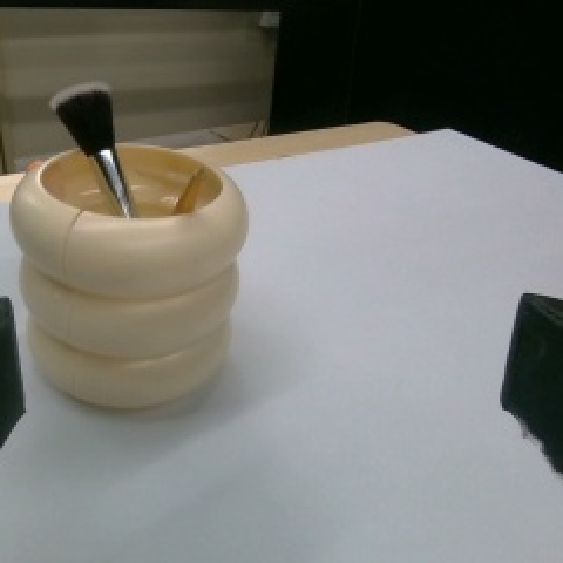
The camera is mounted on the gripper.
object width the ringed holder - 0.093 meters
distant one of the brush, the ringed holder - The brush
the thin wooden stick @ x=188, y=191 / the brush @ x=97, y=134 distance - 0.049 meters
